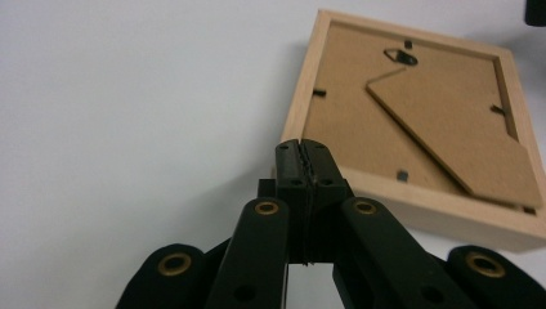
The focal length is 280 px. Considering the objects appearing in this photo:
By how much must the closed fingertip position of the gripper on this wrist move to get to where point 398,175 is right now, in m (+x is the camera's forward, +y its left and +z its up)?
(0.006, -0.044, -0.002)

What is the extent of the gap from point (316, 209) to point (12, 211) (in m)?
0.148

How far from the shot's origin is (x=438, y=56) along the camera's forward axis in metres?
0.171

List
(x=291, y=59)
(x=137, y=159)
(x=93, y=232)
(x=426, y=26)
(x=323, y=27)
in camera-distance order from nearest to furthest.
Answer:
(x=93, y=232), (x=137, y=159), (x=323, y=27), (x=291, y=59), (x=426, y=26)

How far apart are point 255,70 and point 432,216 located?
0.136 m

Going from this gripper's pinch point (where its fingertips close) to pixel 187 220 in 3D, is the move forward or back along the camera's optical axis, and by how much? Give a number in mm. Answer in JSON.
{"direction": "forward", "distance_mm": 22}

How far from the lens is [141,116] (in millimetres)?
165

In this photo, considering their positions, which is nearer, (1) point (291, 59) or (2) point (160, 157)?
(2) point (160, 157)

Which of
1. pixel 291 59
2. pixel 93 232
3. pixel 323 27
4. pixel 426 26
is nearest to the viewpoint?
pixel 93 232

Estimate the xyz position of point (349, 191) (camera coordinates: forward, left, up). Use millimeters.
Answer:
(85, -23, -11)

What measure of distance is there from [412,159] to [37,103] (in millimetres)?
210

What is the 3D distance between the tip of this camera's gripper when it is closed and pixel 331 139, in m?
0.030

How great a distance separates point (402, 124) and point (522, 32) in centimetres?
18.4

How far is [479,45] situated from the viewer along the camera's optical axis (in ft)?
0.564

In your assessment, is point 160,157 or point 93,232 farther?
point 160,157

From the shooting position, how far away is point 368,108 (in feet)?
0.484

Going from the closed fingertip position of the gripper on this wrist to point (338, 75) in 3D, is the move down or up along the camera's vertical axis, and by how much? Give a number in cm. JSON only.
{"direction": "up", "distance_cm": 5.4}

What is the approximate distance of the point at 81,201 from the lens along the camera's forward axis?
13.7 cm

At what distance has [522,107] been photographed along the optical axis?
0.151 metres

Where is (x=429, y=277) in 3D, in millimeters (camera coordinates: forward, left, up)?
(50, -28, -22)

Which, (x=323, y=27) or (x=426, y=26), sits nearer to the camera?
(x=323, y=27)

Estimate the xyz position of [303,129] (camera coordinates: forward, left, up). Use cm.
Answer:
(13.3, -1.4, 1.2)

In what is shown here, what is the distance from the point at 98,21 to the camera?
0.205 m

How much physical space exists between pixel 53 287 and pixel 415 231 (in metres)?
0.161

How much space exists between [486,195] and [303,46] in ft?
0.483

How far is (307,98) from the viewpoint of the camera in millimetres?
144

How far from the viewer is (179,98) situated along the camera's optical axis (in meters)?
0.173
